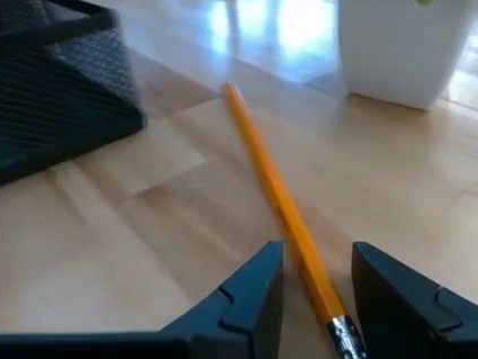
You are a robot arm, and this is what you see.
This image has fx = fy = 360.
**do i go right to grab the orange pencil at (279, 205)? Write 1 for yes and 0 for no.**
0

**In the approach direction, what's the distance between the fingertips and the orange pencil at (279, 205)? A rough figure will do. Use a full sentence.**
Looking down the gripper's axis, the fingertips are behind the orange pencil at (279, 205) by 3 cm.

